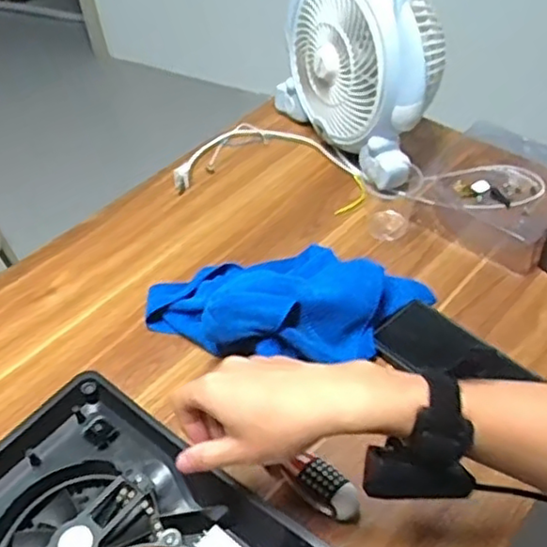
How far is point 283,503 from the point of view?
0.524 meters

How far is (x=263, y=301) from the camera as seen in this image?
0.601 meters

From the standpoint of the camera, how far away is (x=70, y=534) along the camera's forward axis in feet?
1.605

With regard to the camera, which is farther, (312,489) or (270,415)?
(312,489)

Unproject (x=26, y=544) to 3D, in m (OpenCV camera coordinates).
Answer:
(-0.194, 0.213, 0.507)

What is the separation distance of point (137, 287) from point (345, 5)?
407mm

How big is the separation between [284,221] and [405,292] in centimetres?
19.7

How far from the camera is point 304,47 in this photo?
863 mm

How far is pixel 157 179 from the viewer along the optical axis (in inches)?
34.84

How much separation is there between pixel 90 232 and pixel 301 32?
1.233 ft

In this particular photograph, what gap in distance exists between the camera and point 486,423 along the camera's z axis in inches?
15.26

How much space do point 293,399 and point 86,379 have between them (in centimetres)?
24.8

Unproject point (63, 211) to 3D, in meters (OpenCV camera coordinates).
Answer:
(-0.771, -0.225, 2.423)

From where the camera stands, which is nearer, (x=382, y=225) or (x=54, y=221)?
(x=382, y=225)

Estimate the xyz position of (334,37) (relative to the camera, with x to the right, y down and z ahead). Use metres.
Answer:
(0.074, -0.285, 0.797)

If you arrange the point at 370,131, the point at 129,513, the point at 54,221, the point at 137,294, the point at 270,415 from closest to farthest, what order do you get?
1. the point at 270,415
2. the point at 129,513
3. the point at 137,294
4. the point at 370,131
5. the point at 54,221

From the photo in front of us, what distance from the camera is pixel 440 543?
1.647 feet

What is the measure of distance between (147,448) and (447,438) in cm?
27.6

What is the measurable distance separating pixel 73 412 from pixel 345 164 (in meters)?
0.484

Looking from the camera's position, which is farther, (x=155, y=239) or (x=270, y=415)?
(x=155, y=239)

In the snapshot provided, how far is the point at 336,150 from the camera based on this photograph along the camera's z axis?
89.4cm

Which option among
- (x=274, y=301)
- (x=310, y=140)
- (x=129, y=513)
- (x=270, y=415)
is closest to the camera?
(x=270, y=415)

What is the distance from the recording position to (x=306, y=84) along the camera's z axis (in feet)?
2.906
